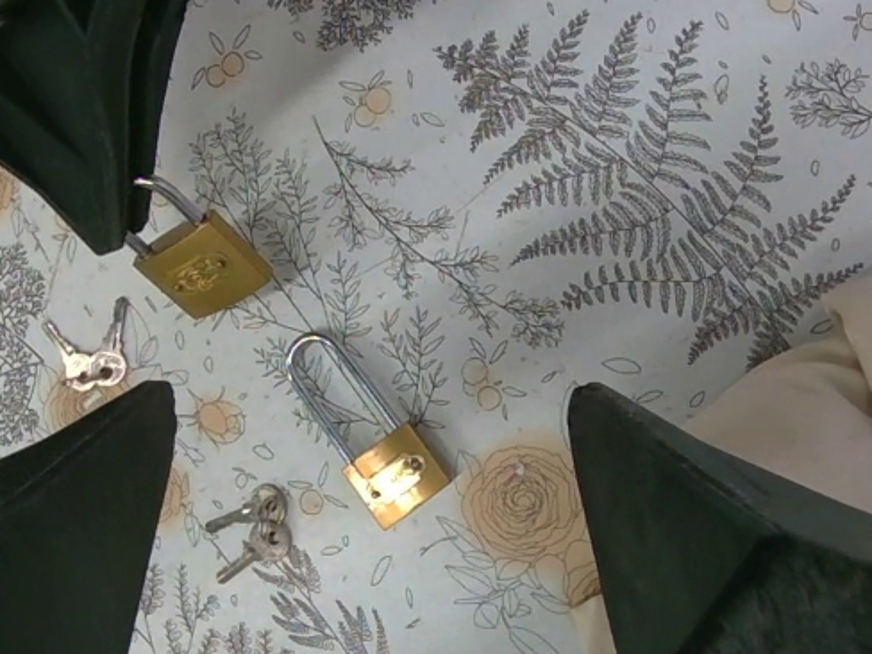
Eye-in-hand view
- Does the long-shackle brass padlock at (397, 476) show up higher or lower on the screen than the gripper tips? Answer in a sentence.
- In the picture, the long-shackle brass padlock at (397, 476) appears lower than the gripper tips.
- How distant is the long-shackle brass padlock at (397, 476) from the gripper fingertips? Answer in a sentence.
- Distance from the claw tips to the long-shackle brass padlock at (397, 476) is estimated at 12.3 cm.
